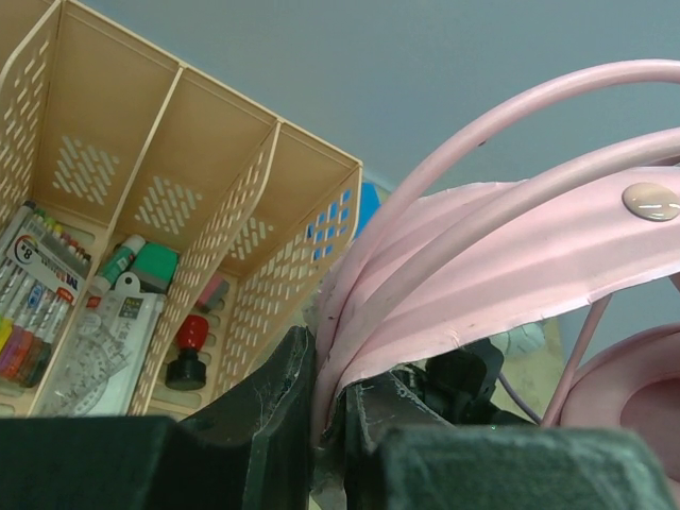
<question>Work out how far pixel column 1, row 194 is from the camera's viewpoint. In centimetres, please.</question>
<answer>36 centimeters.</answer>
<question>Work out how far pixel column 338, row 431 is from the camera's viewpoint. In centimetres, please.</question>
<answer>10 centimeters.</answer>
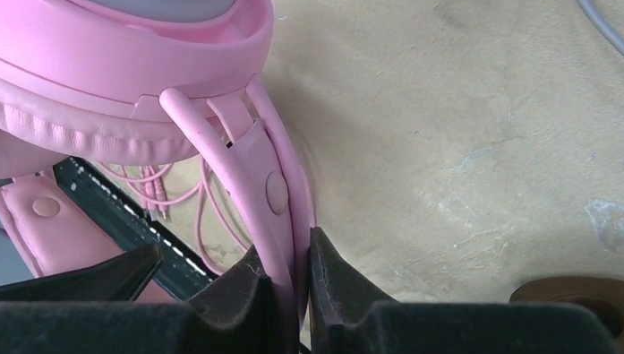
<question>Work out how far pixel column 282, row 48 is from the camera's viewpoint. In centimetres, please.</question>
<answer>27 centimeters.</answer>
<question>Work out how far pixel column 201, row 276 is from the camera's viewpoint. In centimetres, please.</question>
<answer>38 centimeters.</answer>
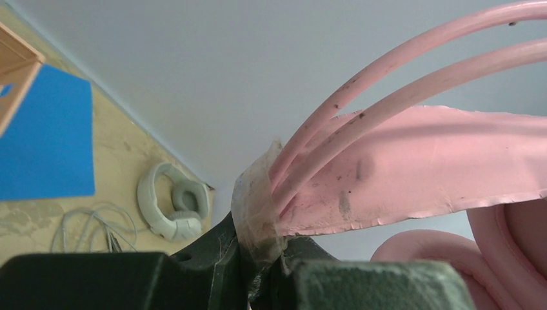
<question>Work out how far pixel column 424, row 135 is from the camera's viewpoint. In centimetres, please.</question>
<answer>9 centimeters.</answer>
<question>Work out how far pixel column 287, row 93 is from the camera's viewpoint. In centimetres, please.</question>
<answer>67 centimeters.</answer>
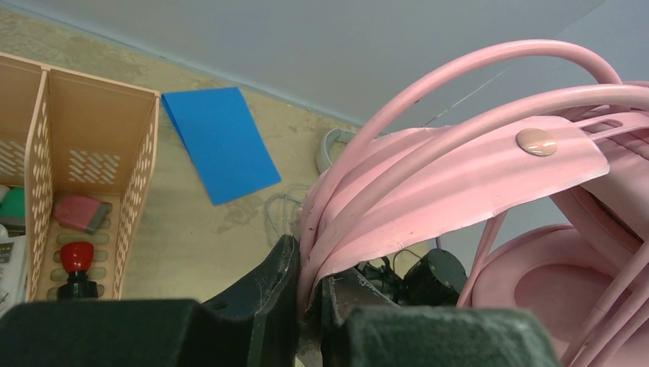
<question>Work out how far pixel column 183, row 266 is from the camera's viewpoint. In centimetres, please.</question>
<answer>51 centimeters.</answer>
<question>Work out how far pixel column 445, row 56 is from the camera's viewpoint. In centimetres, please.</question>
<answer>76 centimeters.</answer>
